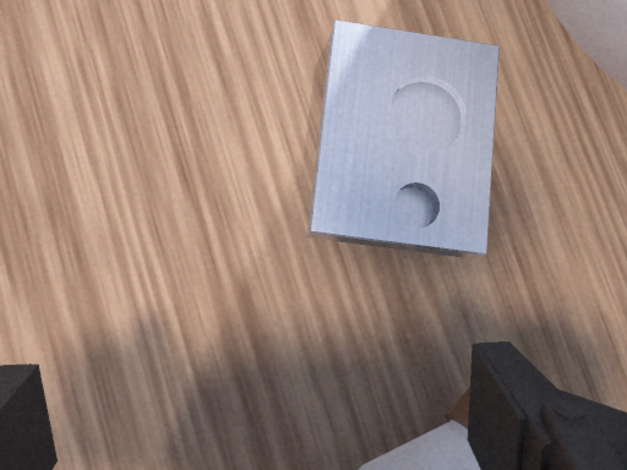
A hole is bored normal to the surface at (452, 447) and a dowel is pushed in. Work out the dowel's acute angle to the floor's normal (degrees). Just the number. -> 56
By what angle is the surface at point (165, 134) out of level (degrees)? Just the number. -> 0
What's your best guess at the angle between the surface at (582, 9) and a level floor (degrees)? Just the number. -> 71
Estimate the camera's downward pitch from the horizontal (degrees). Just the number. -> 79
